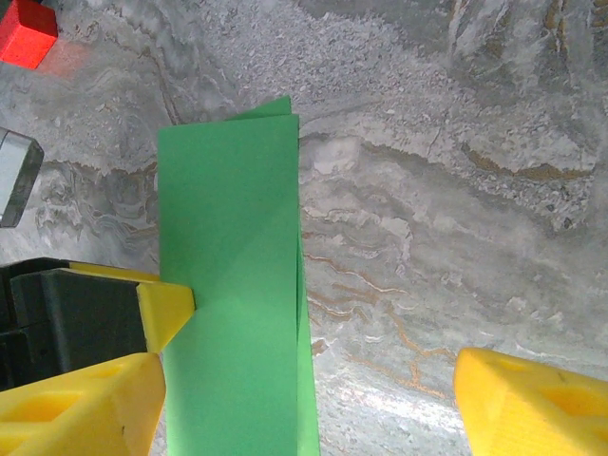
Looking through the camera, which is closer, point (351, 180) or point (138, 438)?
point (138, 438)

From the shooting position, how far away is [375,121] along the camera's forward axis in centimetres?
15.5

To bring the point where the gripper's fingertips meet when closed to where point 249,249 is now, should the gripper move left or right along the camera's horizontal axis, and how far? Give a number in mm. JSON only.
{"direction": "left", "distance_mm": 30}

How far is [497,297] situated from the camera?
129mm

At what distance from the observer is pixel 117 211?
0.281 m

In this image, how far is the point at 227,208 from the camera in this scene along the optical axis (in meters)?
0.203

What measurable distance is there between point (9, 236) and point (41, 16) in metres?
0.247

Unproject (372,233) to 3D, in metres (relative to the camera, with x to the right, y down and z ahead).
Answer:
(0.029, 0.002, 0.157)

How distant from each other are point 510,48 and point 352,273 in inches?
4.02

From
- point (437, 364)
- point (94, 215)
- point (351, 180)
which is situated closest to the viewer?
point (437, 364)

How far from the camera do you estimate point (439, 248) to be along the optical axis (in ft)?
0.462

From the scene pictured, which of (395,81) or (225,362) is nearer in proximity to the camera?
(395,81)

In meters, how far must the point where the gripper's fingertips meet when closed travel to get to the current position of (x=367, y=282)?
0.072

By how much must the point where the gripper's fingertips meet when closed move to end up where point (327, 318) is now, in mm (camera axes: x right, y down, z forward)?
(9, 6, 78)

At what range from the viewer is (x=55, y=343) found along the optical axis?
148mm

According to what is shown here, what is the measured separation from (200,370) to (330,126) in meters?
0.148

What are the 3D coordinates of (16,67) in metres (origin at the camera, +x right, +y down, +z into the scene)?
(-0.317, -0.176, 0.403)

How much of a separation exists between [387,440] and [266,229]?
0.109 metres

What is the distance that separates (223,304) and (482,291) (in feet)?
0.424

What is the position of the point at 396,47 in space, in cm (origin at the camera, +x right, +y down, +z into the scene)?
(3.7, -7.3, 15.0)

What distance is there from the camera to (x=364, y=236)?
0.160 meters

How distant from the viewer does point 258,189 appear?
192 millimetres

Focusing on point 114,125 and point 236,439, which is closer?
point 236,439

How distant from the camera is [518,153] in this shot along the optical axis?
12.5 cm

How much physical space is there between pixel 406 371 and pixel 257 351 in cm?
7.6

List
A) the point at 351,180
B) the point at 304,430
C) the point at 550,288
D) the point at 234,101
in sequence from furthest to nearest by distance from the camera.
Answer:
1. the point at 234,101
2. the point at 304,430
3. the point at 351,180
4. the point at 550,288

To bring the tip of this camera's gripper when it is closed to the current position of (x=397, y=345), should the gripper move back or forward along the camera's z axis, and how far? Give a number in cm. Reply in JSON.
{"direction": "forward", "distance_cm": 5.8}
